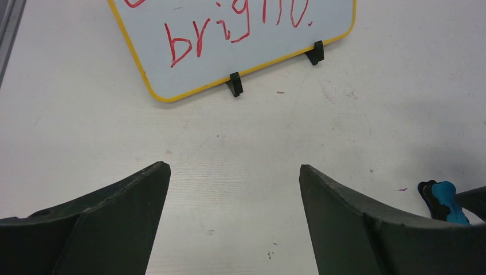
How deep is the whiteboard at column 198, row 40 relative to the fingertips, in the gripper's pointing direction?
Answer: 217 mm
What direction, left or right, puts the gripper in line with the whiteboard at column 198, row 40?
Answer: Left
